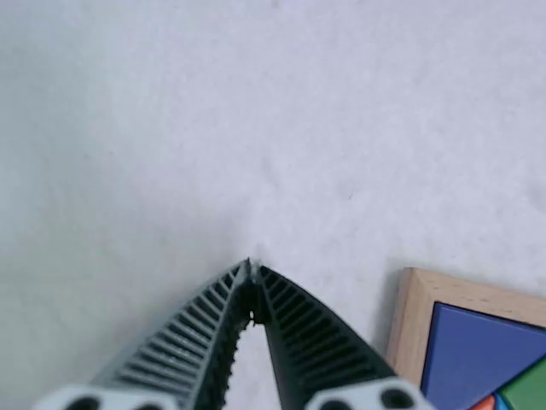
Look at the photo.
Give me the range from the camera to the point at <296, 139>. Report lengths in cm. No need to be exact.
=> Roughly 14 centimetres from the viewpoint.
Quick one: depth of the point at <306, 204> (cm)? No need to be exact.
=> 13 centimetres.
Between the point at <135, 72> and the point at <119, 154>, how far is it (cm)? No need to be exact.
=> They're about 3 centimetres apart.
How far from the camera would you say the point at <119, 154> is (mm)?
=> Roughly 133 millimetres.
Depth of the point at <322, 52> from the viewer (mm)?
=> 144 millimetres, roughly.
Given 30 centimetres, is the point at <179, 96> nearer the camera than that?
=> Yes.
